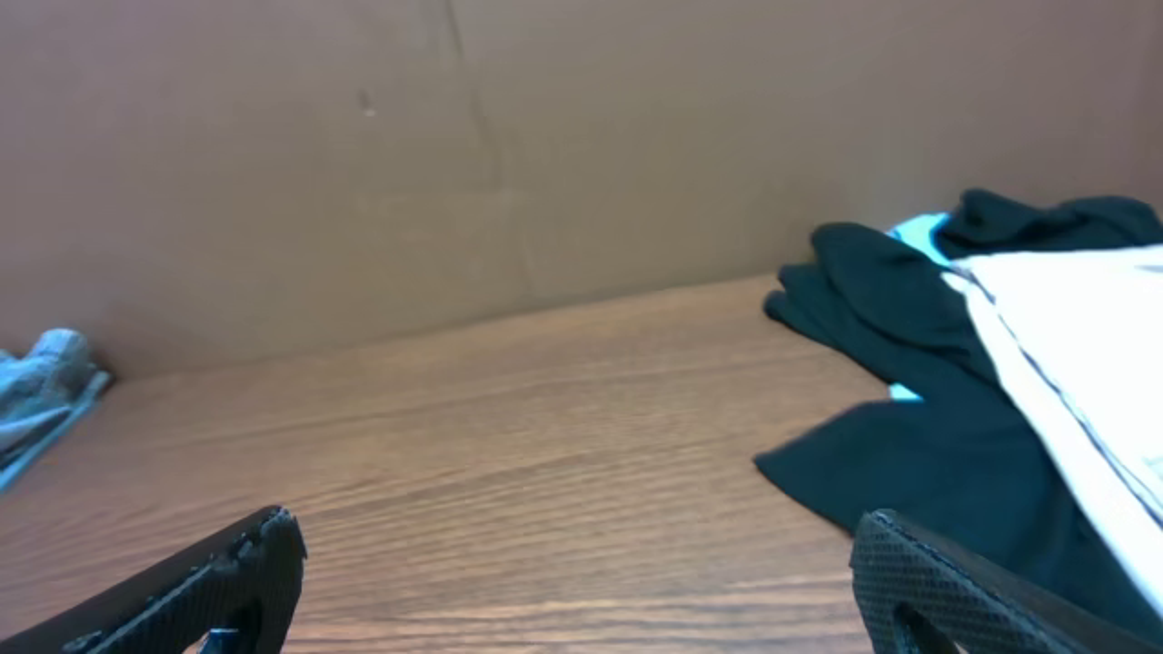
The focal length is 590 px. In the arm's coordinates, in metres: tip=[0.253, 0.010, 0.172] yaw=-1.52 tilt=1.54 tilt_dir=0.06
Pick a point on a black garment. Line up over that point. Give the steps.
Black garment: at (942, 460)
Going straight down, the gripper lands: below the image
Error right in the image ≈ 0.168 m
Error up in the image ≈ 0.184 m
Image right, in the arm's axes = (cos(yaw), sin(yaw)) = (cos(-1.52), sin(-1.52)) = (0.051, -0.999)
Image up, in the arm's axes = (-sin(yaw), cos(yaw)) = (0.999, 0.051)
Move = error right * image right + error up * image up = 0.168 * (0.051, -0.999) + 0.184 * (0.999, 0.051) = (0.192, -0.158) m
Goal = tip + move = (0.253, 0.010) + (0.192, -0.158) = (0.445, -0.148) m
Length of the move = sqrt(0.192^2 + (-0.158)^2) = 0.249 m
Lined up already (within 0.02 m)? 0.249 >= 0.02, so no
